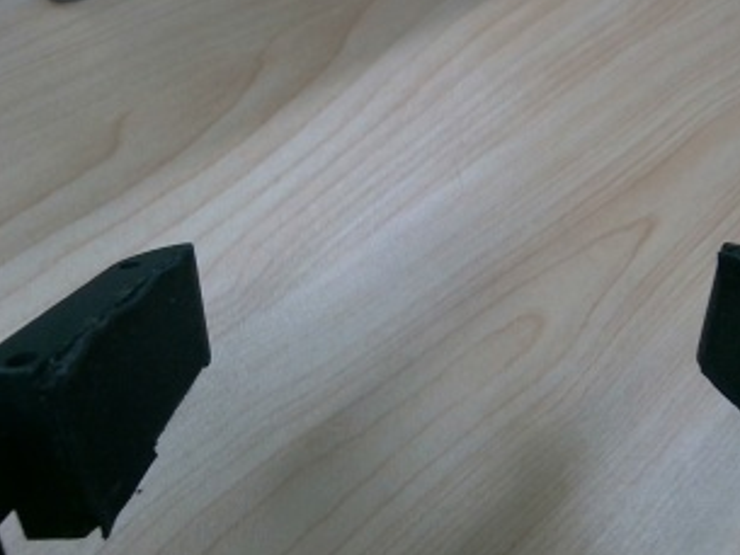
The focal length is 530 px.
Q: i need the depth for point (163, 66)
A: 183 mm, roughly.
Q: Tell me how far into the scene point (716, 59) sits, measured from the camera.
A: It's 182 mm away.
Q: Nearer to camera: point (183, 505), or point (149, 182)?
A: Point (183, 505), I think.
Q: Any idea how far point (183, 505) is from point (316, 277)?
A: The distance is about 62 mm.
